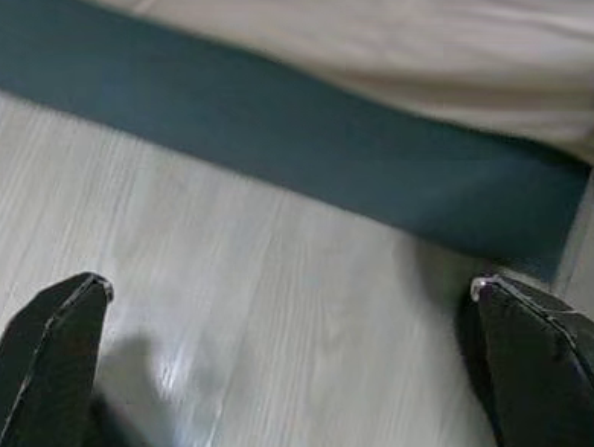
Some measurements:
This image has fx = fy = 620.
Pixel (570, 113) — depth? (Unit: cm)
Approx. 30.8cm
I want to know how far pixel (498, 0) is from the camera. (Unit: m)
Approx. 0.265m
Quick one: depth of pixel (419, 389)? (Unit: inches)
Approx. 22.3in
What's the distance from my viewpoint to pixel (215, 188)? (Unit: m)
Approx. 0.562m
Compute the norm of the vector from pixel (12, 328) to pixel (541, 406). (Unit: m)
Approx. 0.075m
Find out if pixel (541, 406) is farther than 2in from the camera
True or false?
True
